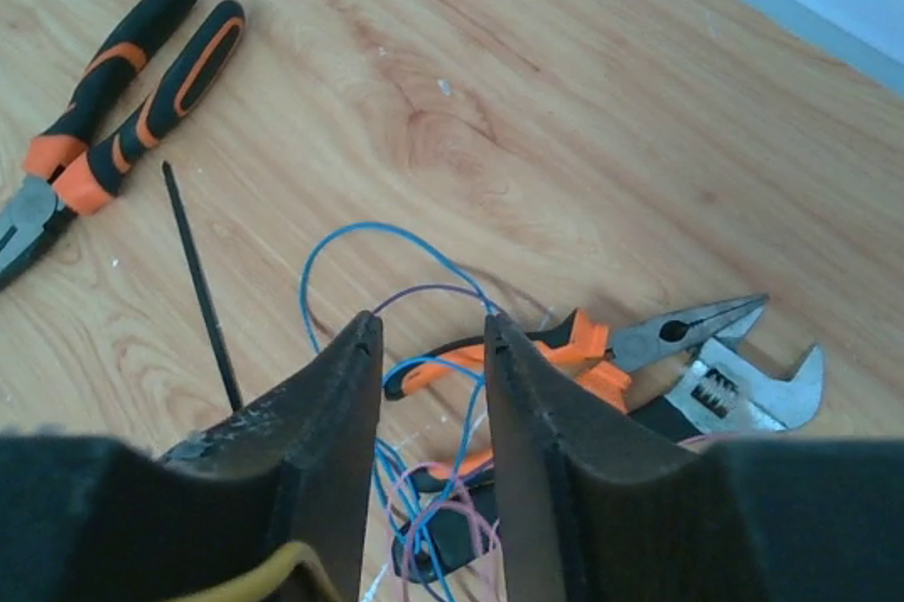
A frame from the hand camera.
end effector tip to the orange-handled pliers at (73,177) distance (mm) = 245
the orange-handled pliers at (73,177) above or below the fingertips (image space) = above
